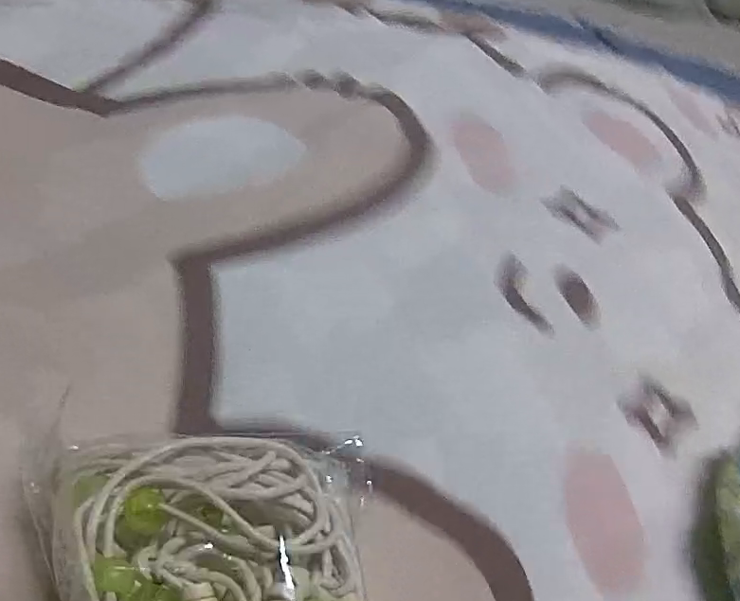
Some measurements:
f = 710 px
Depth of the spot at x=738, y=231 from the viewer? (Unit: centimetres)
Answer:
35.8 cm
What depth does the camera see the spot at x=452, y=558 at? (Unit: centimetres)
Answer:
18.8 cm
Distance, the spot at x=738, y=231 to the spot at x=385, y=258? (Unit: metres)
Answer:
0.227 m
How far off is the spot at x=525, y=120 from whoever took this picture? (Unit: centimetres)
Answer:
34.6 cm
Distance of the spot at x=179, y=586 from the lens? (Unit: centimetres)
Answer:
12.5 cm
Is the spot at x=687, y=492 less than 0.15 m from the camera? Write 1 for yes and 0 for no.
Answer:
0
